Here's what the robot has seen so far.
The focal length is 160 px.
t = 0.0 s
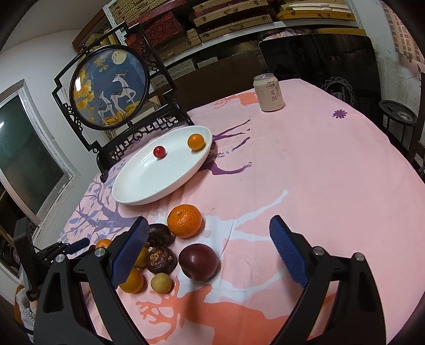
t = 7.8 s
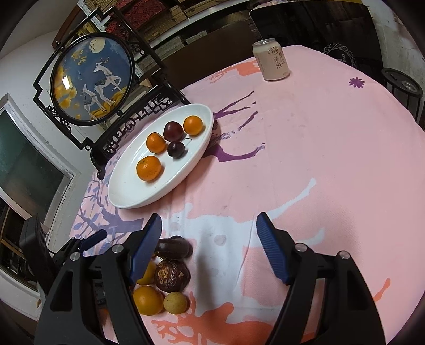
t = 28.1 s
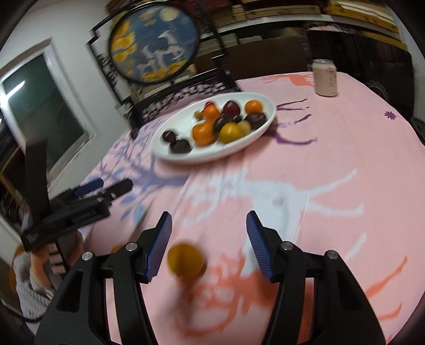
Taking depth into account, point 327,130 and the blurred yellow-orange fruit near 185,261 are 27.7cm apart.
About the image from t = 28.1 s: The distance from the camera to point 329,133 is 20.6cm.
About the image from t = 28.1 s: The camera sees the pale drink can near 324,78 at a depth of 26.1cm.
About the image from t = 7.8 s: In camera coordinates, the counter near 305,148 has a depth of 16.6cm.
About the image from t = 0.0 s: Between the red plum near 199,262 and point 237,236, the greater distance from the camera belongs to point 237,236.
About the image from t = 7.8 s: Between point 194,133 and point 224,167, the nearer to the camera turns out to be point 224,167.
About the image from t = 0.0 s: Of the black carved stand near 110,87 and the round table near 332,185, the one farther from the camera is the black carved stand.
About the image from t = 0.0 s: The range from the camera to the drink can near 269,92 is 33.3cm.
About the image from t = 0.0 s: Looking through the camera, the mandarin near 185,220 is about 18.7cm away.
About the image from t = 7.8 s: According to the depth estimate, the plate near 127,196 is 27.7cm from the camera.
